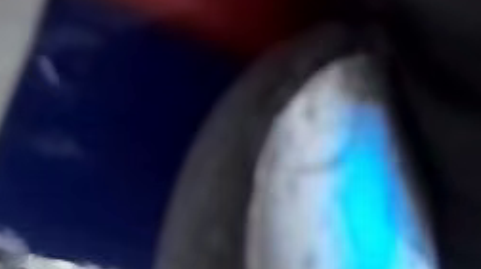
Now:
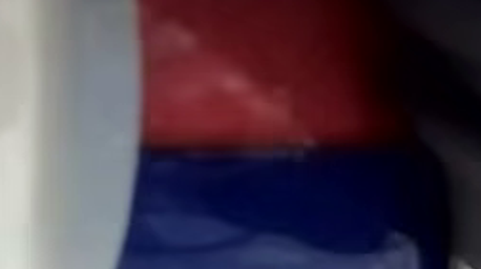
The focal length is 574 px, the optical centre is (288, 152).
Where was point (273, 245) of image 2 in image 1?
moved
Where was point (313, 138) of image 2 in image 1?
moved
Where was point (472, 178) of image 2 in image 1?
on the gripper
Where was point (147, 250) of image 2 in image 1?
on the gripper
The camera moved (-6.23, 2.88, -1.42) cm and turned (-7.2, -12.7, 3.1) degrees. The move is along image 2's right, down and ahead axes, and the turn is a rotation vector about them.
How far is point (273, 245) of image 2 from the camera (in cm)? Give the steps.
Match in image 1: it moved, so can't triangulate
Estimated depth ≈ 6.7 cm
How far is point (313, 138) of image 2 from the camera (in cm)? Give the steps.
Match in image 1: it moved, so can't triangulate
Estimated depth ≈ 6.4 cm
